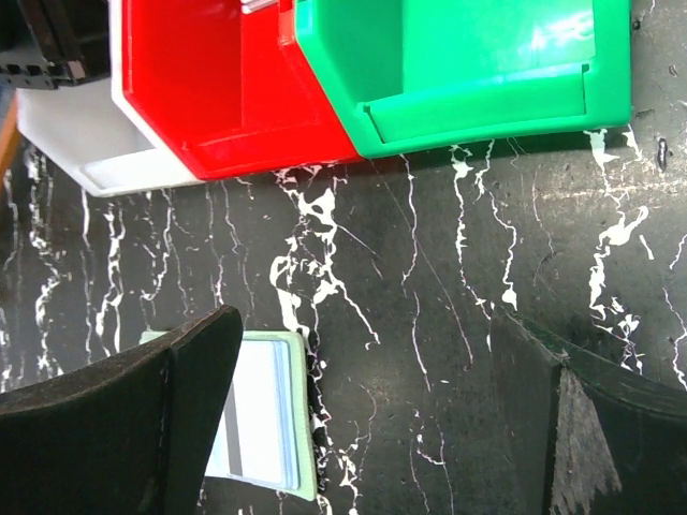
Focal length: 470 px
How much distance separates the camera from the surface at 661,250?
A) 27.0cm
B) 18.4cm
B)
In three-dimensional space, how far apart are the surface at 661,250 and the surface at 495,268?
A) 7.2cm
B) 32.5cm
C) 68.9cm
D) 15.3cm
A)
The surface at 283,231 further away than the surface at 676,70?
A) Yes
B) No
A)
